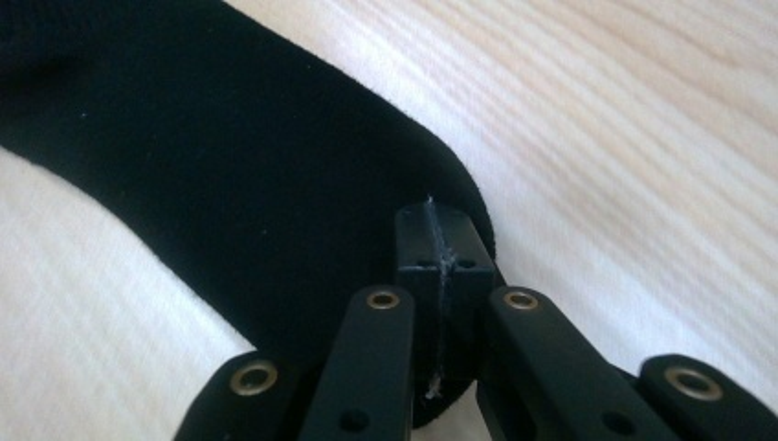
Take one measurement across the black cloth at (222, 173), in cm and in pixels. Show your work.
True span ≈ 7.3 cm
Edge pixels: (159, 255), (314, 57)
Span in the image = √((314 − 159)² + (255 − 57)²) = 251 px
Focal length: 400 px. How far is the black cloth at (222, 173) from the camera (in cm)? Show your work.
Depth = focal length × true span / span in the image = 400 × 7.3 / 251 = 11.6 cm
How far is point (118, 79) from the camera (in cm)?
12.3
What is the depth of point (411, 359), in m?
0.06
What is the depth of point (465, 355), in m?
0.08
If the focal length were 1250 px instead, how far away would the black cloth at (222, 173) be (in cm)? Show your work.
Depth = focal length × true span / span in the image = 1250 × 7.3 / 251 = 36.4 cm
